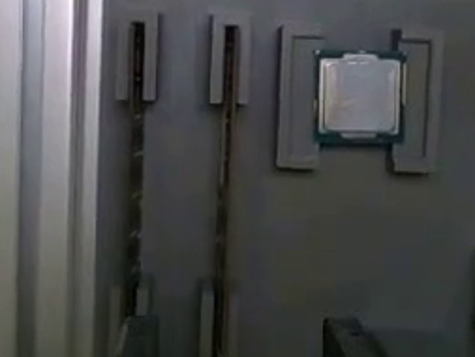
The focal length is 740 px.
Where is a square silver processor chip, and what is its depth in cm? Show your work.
Position in the image: (359, 109)
Edge pixels: (360, 53), (360, 141)
Span in pixels = 141 − 53 = 88 px
Actual span ≈ 3.5 cm
Distance from the camera = focal length × actual span ÷ span in pixels = 740 × 3.5 ÷ 88 = 29.4 cm
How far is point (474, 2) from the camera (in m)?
0.305
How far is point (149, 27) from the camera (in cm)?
28.3
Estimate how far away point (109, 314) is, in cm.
31.1
